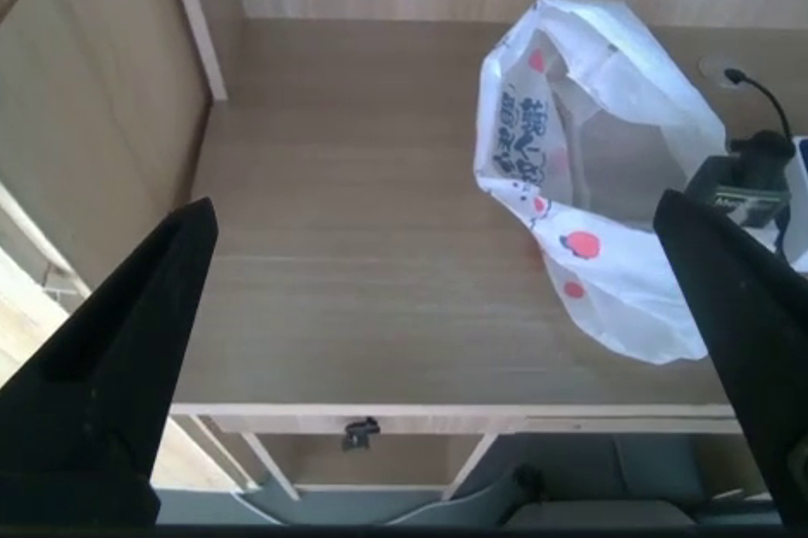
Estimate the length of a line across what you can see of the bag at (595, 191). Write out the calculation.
Actual size ≈ 27.7 cm
Edge pixels: (583, 330), (612, 2)
Apparent size = √((612 - 583)² + (330 - 2)²) = 329 px
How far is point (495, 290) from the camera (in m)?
0.50
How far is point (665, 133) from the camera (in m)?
0.57
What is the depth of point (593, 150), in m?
0.59
